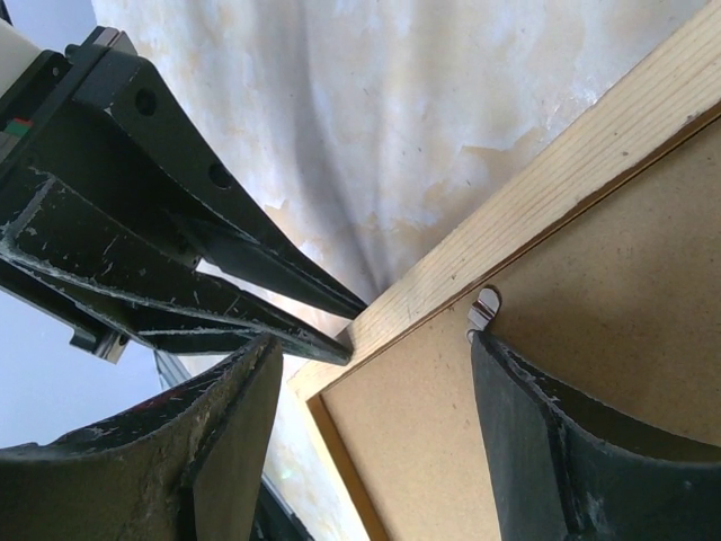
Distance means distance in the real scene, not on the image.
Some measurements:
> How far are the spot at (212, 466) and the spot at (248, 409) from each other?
approximately 22 millimetres
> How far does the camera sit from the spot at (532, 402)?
approximately 90 millimetres
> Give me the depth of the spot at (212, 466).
approximately 90 millimetres
